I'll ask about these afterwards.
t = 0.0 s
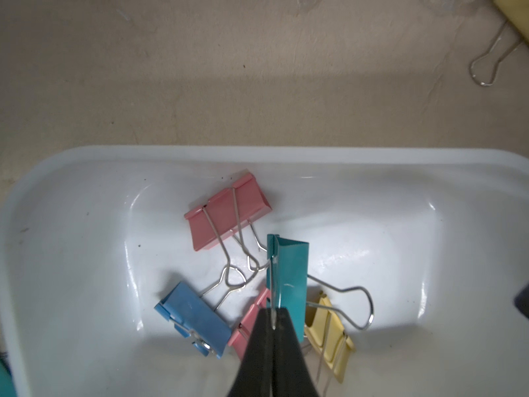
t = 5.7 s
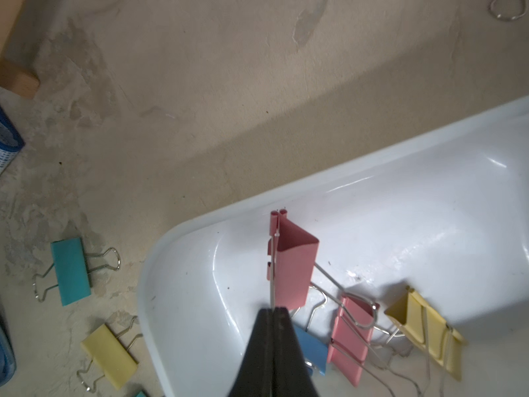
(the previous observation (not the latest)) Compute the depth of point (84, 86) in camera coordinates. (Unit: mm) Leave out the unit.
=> 132
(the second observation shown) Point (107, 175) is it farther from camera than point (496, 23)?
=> yes
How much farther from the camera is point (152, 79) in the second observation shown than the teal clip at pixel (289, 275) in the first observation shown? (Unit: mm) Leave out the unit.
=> 48
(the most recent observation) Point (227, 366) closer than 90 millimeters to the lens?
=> no
